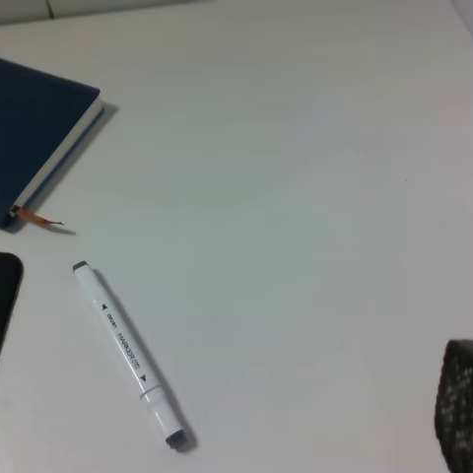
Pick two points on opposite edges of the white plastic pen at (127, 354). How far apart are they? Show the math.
Actual size ≈ 15.2 cm
Opposite edges: (75, 264), (181, 446)
Size in pixels = sqrt((181 - 75)^2 + (446 - 264)^2) = 211 px
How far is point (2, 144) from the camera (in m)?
0.517
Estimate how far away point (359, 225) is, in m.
0.470
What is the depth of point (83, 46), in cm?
61.4
